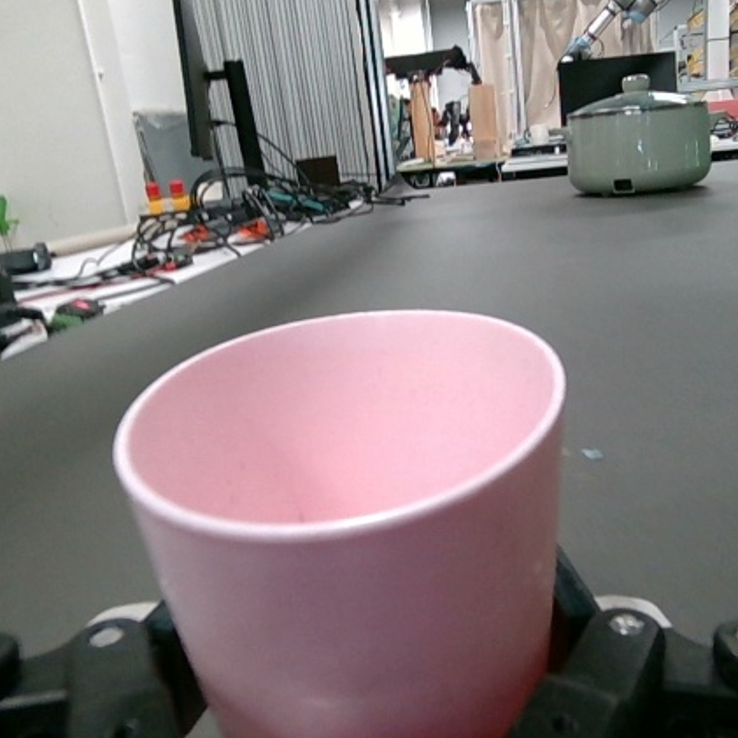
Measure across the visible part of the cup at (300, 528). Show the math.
Physical span ≈ 5.6 cm
Edge pixels: (141, 528), (554, 528)
Span in pixels = 554 - 141 = 413 px
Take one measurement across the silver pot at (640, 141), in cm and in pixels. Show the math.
Physical span ≈ 23.0 cm
Edge pixels: (570, 134), (709, 134)
Span in pixels = 709 - 570 = 139 px
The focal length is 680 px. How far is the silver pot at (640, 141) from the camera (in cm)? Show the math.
Depth = focal length × physical span / span in pixels = 680 × 23.0 / 139 = 112.5 cm
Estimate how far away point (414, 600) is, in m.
0.081
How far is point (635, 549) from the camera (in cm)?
20.7
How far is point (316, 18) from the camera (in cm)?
280.2
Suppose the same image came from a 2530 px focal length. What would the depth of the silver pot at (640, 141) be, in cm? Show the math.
Depth = focal length × physical span / span in pixels = 2530 × 23.0 / 139 = 418.6 cm
